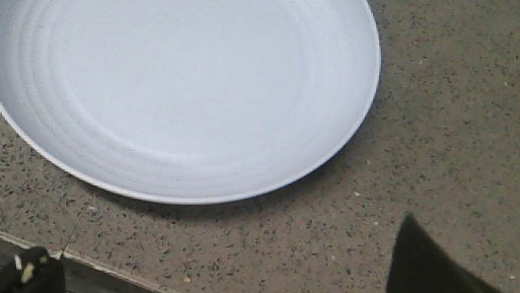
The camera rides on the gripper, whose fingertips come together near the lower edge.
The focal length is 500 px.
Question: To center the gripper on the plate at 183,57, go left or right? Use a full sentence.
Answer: With respect to the fingers, the plate at 183,57 is located on the left.

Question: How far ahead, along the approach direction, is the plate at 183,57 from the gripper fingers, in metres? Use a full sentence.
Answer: For the fingertips to be even with the plate at 183,57, the arm must advance 0.209 metres.

